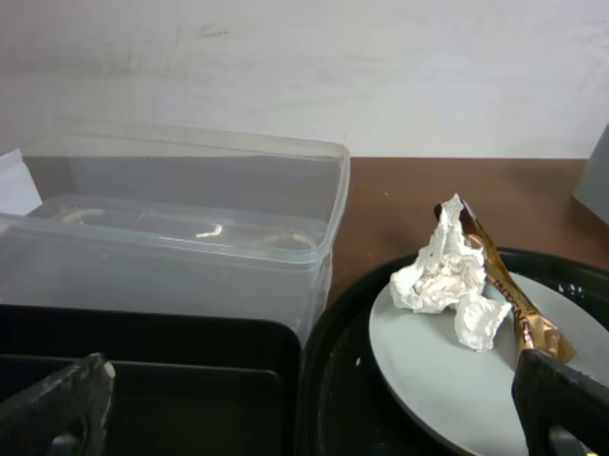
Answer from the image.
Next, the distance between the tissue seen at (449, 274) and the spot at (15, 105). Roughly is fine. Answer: About 23in apart.
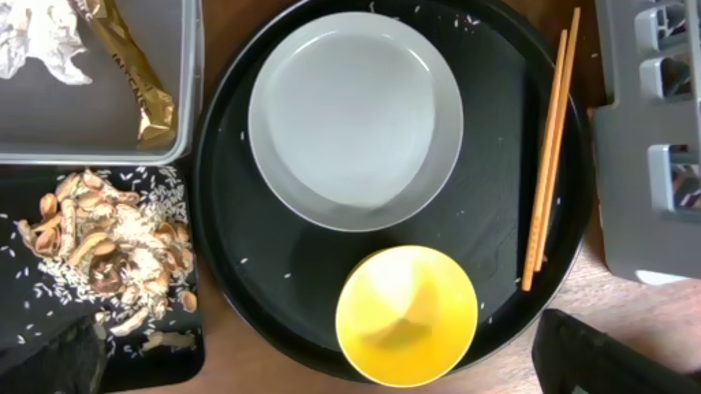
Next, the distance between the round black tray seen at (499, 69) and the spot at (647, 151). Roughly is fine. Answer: About 6in apart.
